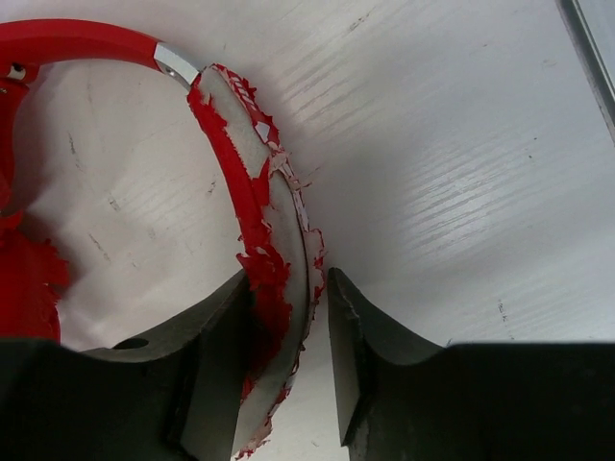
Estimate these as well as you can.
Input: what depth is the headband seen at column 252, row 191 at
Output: 4.5 inches
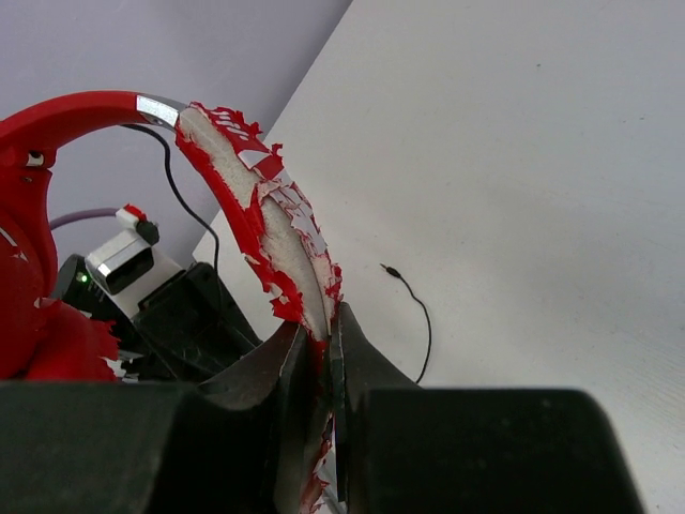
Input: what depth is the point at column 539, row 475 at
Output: 1.2 inches
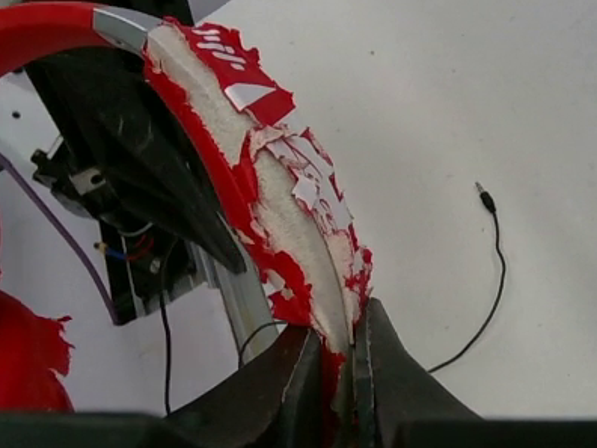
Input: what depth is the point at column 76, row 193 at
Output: 23.0 inches
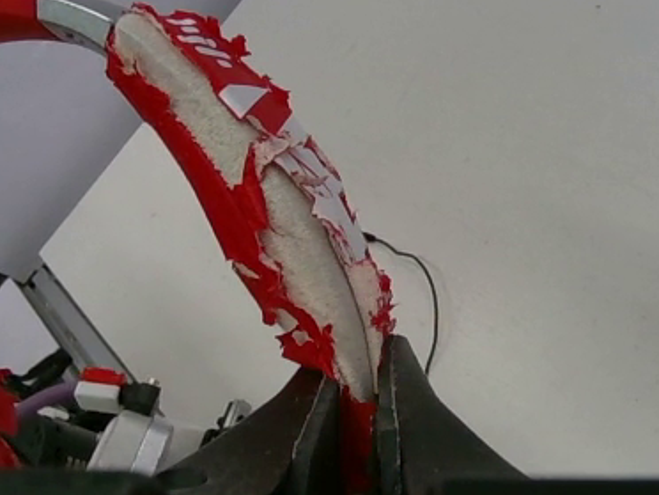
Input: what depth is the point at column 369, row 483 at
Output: 4.4 inches
